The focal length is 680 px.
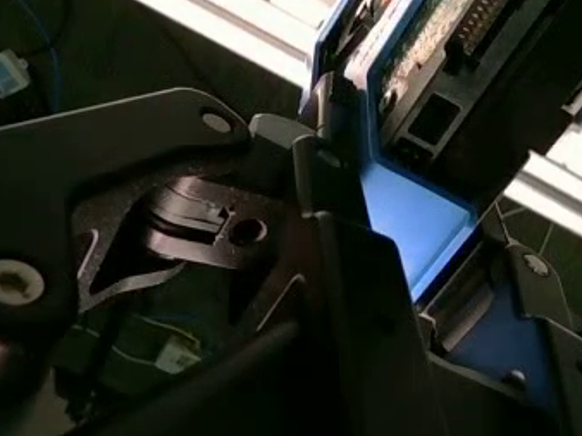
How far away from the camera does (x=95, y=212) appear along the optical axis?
9.0 centimetres

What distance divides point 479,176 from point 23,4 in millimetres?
1309

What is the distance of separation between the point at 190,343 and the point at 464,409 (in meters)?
1.61

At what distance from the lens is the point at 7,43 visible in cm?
130.7

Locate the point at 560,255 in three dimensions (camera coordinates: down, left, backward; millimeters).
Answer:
(85, -604, -1491)

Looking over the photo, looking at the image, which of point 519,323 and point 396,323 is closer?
point 396,323

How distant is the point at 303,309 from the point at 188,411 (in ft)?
0.08

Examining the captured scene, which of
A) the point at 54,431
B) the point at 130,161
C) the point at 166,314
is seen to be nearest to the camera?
the point at 54,431

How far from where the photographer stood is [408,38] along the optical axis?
14.8 cm

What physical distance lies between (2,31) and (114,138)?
1.35 metres

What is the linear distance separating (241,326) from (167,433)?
40mm

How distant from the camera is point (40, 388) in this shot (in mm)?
72

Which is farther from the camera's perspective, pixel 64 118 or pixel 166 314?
pixel 166 314

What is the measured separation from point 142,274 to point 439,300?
0.195ft

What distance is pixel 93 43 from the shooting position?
1.30 metres

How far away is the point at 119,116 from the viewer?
0.327 ft

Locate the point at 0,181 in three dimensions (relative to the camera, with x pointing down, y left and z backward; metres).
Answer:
(-0.004, 0.033, -0.080)

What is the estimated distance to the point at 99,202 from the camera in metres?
0.09

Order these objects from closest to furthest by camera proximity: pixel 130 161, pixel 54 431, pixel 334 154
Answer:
pixel 54 431 → pixel 130 161 → pixel 334 154

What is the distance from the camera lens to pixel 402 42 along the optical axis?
153mm

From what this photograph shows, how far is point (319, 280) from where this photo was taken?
0.09 metres

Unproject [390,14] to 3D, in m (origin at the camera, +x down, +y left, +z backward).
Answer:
(-0.051, -0.025, -0.167)

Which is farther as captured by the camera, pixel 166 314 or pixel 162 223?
pixel 166 314
